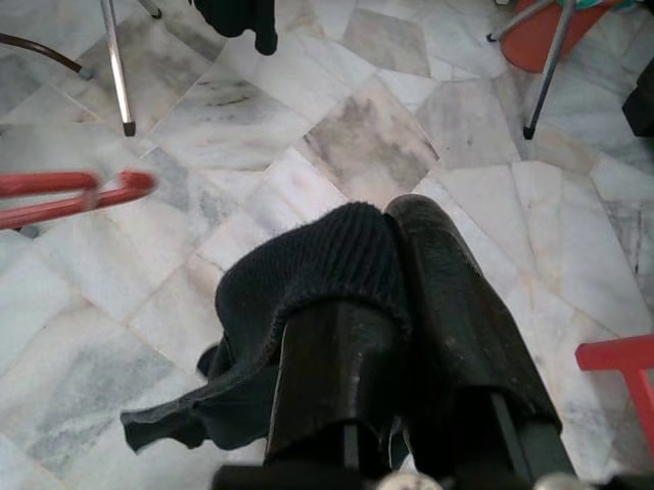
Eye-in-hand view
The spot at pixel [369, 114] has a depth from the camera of 1.092 metres.
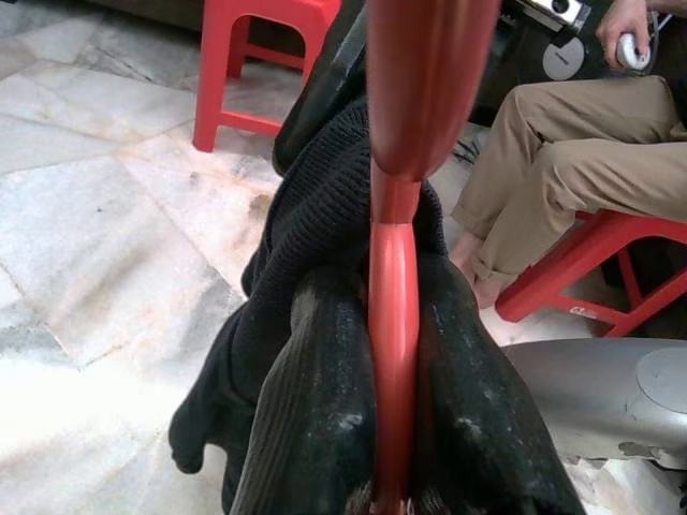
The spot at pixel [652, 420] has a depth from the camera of 0.271 metres.
